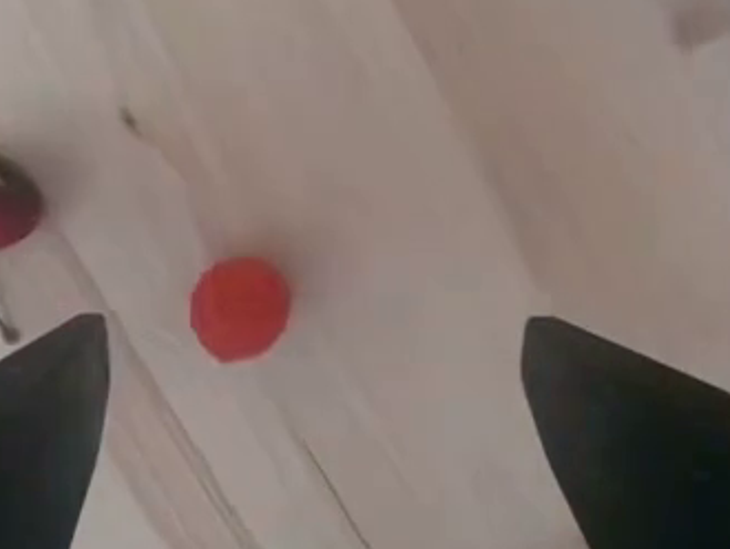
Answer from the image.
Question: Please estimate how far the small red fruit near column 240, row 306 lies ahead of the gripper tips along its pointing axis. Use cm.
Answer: 4.9

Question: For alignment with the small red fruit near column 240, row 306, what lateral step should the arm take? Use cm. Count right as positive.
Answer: -1.6

